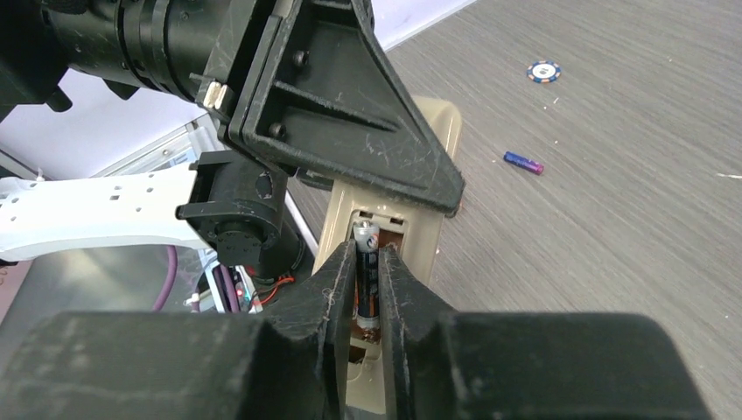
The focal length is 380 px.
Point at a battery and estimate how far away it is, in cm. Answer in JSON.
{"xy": [367, 229], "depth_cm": 14.0}
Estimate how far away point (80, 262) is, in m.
0.485
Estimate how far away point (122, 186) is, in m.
0.315
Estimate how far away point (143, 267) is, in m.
0.458
